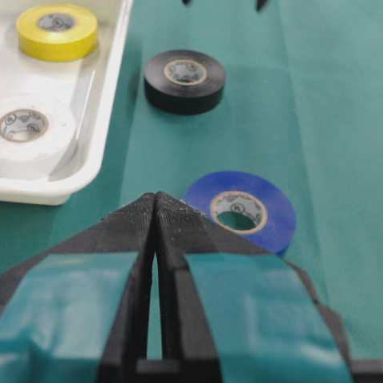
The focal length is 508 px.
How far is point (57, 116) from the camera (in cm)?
32.4
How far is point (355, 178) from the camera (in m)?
0.333
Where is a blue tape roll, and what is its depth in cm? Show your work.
Location: (199, 196)
Edges: (200, 178), (294, 230)
Size in the image = sqrt((294 - 200)^2 + (230 - 178)^2) = 107 px
Real size ≈ 6.4 cm
Depth = focal length * real size / size in the image = 508 * 6.4 / 107 = 30.4 cm
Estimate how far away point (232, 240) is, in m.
0.106
